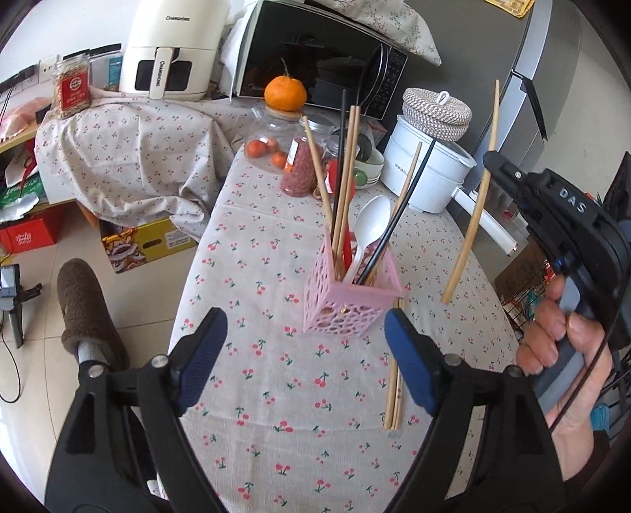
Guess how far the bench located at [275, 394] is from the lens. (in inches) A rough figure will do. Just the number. 8
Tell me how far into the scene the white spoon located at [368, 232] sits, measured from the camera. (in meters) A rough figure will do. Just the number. 0.24
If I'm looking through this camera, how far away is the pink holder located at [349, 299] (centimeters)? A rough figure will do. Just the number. 21
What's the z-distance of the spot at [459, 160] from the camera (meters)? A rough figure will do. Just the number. 0.42
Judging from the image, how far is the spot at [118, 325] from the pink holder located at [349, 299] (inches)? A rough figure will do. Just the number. 22
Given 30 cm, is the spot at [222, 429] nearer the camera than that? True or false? True
